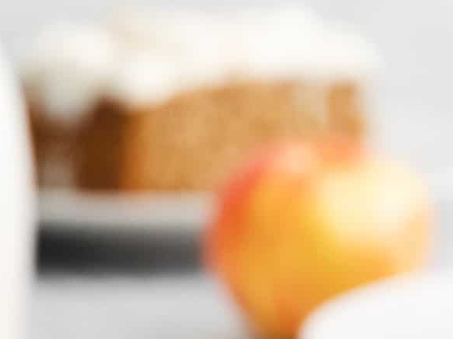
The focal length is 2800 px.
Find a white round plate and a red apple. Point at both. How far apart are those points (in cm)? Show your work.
White round plate: at (123, 215), depth ≈ 80.1 cm
Red apple: at (315, 227), depth ≈ 73.3 cm
Offset in the image plane ≈ 5.1 cm
Depth offset = 80.1 - 73.3 = 6.8 cm
Total distance = sqrt(offset in the image plane^2 + depth offset^2) = sqrt(5.1^2 + 6.8^2) = 8.5 cm
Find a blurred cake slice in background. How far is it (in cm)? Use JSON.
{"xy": [187, 95], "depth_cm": 83.4}
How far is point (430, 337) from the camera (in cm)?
67.0
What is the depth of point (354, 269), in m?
0.740
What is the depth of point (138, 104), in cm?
82.6
